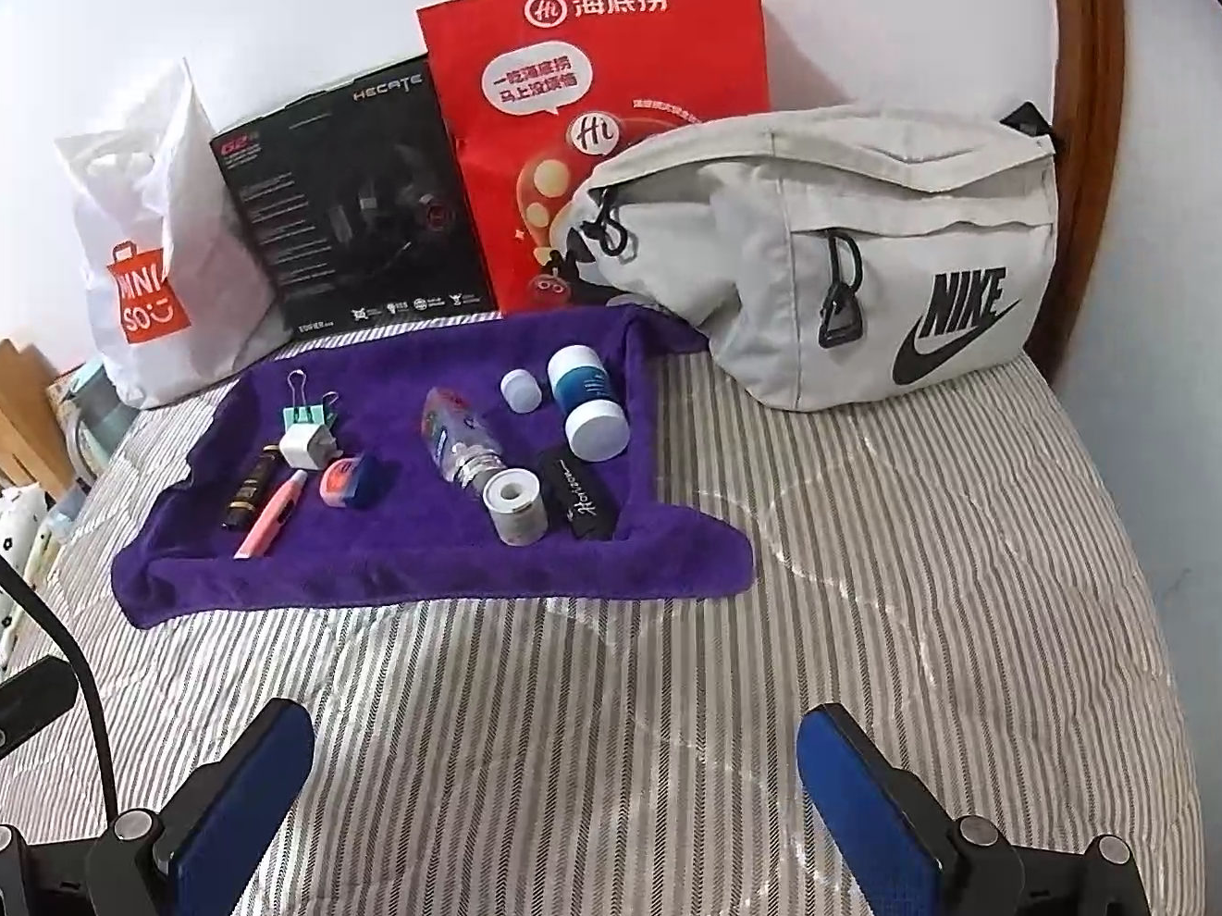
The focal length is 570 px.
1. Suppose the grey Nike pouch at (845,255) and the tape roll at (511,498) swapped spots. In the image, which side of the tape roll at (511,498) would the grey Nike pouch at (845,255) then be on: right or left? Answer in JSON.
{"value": "left"}
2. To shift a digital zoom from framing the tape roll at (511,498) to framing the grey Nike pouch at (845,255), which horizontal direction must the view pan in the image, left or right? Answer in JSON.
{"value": "right"}
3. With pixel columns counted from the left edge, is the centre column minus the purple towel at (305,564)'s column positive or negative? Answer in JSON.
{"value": "positive"}
